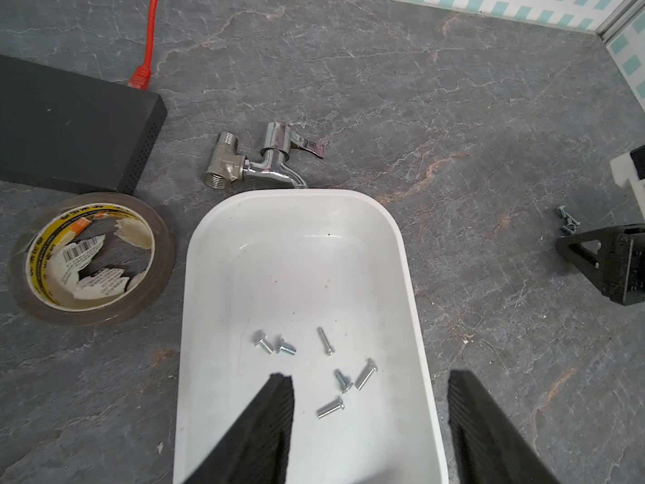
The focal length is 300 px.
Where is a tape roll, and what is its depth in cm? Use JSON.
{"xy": [47, 249], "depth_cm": 23.5}
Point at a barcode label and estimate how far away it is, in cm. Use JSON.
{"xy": [83, 245], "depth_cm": 24.1}
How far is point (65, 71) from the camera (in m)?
0.273
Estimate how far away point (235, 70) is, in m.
0.357
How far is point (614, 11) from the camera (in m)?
0.668
